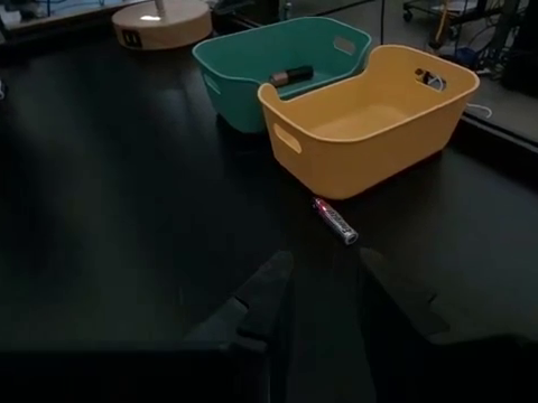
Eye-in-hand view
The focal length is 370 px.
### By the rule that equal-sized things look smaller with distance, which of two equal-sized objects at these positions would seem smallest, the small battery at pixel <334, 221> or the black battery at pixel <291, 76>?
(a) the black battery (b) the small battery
a

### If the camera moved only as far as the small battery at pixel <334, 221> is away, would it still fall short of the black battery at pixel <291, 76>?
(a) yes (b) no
a

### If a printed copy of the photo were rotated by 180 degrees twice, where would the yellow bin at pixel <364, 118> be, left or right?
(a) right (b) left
a

